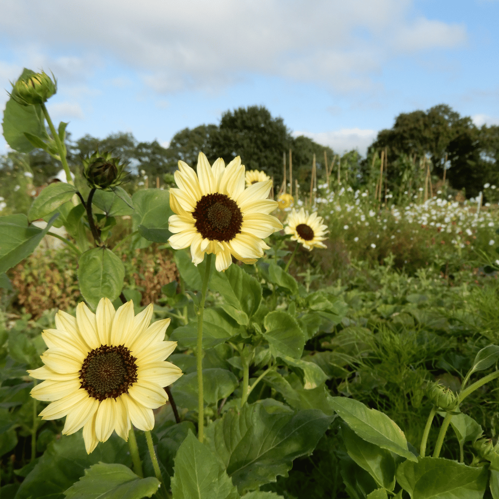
I'd like the distance from the camera to the green leaf near (264, 441). In millimeters, please.
569

I'd like the distance from the camera to the spot at (139, 396). In millimeters, please.
453

I'd like the distance from the camera to the dark brown flower center near (108, 372). In millimeters, please.
459

I'd like the distance from the camera to the pale yellow sunflower near (104, 371). In millimeters, please.
459

I'd like the distance from the camera to the spot at (139, 398). In millimeters, please.
452

I'd like the distance from the camera to the spot at (252, 253). In millimeters, please.
504

Please tell me the depth of the spot at (94, 293) as seen from the camera. In millimeters, please.
483

Find the distance between the dark brown flower center near (108, 372) and the pale yellow sunflower near (104, 371). In millimeters, please.
4

